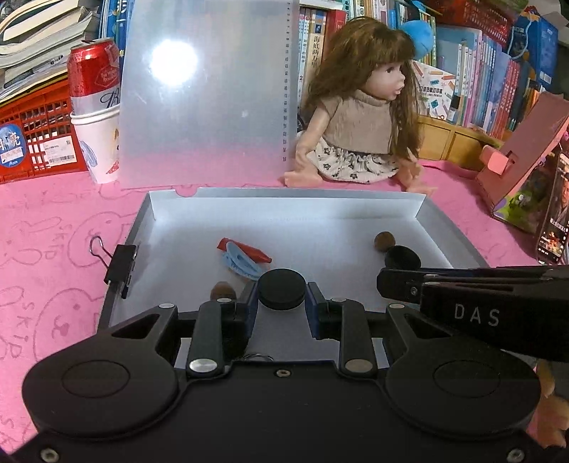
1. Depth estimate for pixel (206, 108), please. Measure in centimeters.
29.1 cm.
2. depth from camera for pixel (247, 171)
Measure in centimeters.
32.1 cm.
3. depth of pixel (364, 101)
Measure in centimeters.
30.6 cm.
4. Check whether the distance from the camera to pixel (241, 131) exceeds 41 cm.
No.
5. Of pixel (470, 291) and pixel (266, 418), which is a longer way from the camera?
Pixel (470, 291).
